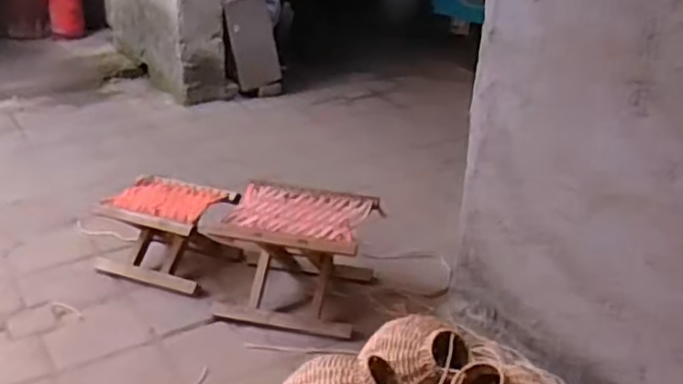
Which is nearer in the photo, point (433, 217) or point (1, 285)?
point (1, 285)

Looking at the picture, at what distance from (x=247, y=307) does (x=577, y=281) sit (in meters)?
0.744

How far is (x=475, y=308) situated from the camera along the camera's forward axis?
1622mm

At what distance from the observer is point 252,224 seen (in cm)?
153.7

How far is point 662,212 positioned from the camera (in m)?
1.136

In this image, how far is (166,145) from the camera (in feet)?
9.022

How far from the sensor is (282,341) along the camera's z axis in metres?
1.545

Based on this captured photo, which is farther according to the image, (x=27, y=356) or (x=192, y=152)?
(x=192, y=152)

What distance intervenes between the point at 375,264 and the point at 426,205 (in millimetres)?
663

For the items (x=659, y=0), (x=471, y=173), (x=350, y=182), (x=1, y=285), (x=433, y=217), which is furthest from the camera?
(x=350, y=182)

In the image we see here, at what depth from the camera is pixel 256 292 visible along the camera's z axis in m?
1.625

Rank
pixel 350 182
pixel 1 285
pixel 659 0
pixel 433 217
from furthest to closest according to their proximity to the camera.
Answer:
1. pixel 350 182
2. pixel 433 217
3. pixel 1 285
4. pixel 659 0

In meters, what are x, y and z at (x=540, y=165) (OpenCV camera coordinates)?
(0.390, -0.052, 1.354)

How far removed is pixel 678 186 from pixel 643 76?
187 millimetres

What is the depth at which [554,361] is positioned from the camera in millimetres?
1452

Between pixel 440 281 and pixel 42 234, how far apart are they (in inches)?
43.54

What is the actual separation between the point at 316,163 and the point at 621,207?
172.8 cm

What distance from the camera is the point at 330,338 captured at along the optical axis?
5.133 feet

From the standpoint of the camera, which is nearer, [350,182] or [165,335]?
[165,335]

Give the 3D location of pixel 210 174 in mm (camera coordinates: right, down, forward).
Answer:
(-472, -62, 2550)

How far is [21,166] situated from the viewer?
7.755 feet

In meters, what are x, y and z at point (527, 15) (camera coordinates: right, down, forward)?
(0.345, -0.328, 1.287)

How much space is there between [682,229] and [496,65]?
481 millimetres
